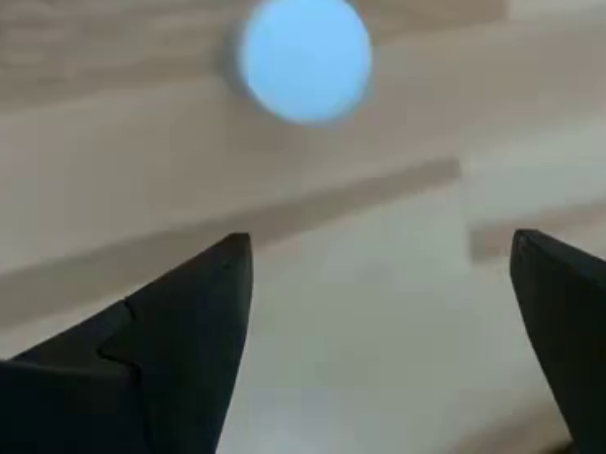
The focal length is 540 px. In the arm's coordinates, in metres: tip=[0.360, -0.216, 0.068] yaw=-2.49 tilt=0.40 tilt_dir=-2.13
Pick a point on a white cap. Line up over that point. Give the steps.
White cap: pixel (305, 56)
Where the gripper would land: (285, 181)
Error right in the image ≈ -0.012 m (as if seen from straight overhead; perspective puts the point's pixel right of the landing spot)
Error up in the image ≈ 0.040 m
Image right, in the arm's axes = (cos(yaw), sin(yaw)) = (cos(-2.49), sin(-2.49)) = (-0.795, -0.606)
Image up, in the arm's axes = (-sin(yaw), cos(yaw)) = (0.606, -0.795)
Move = error right · image right + error up · image up = -0.012 · (-0.795, -0.606) + 0.040 · (0.606, -0.795) = (0.034, -0.025) m
Target = tip + move = (0.360, -0.216) + (0.034, -0.025) = (0.394, -0.241) m
Length of the move = √(0.034² + (-0.025)²) = 0.042 m
Lined up before the move (within 0.02 m)? 0.042 ≥ 0.02, so no
